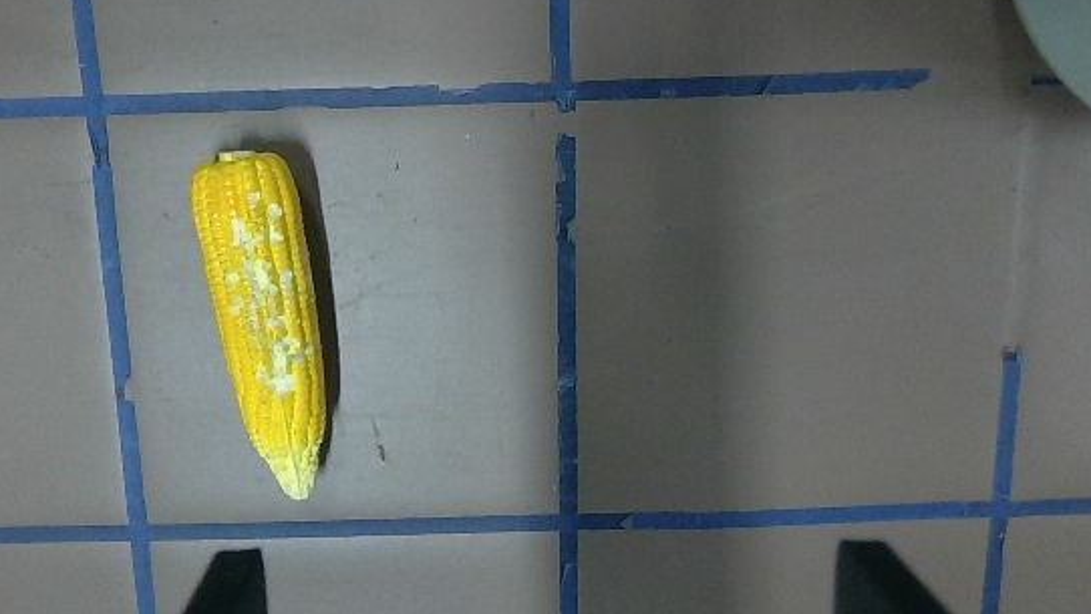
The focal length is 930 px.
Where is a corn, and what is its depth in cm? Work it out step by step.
Location: (248, 220)
Edges: (236, 151), (296, 498)
Span in pixels = √((296 − 236)² + (498 − 151)²) = 352 px
Physical span ≈ 18.6 cm
Depth = focal length × physical span ÷ span in pixels = 930 × 18.6 ÷ 352 = 49.1 cm
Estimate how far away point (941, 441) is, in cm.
51.0
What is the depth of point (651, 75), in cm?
47.1
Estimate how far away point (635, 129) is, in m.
0.48
